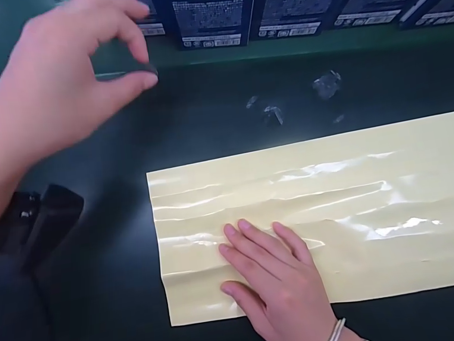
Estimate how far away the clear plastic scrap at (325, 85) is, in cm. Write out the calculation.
Edges: (316, 92), (340, 76)
Physical span ≈ 3.2 cm
Span in pixels = √((340 - 316)² + (92 - 76)²) = 29 px
Focal length ≈ 280 px
Depth = focal length · physical span / span in pixels = 280 · 3.2 / 29 = 30.9 cm
